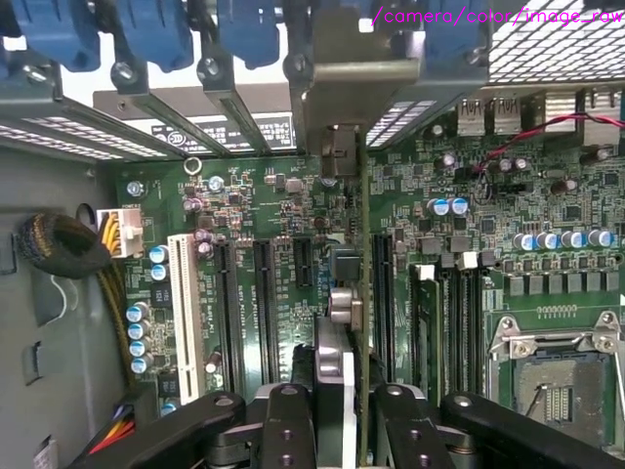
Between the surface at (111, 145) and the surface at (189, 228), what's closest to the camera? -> the surface at (111, 145)
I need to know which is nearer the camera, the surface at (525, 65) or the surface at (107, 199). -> the surface at (525, 65)
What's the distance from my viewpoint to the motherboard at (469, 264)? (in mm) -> 185 mm
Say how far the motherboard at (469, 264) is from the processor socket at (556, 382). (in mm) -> 91 mm
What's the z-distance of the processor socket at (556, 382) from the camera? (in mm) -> 208 mm
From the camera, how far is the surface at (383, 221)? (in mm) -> 201 mm
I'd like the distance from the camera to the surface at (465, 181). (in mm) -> 199 mm
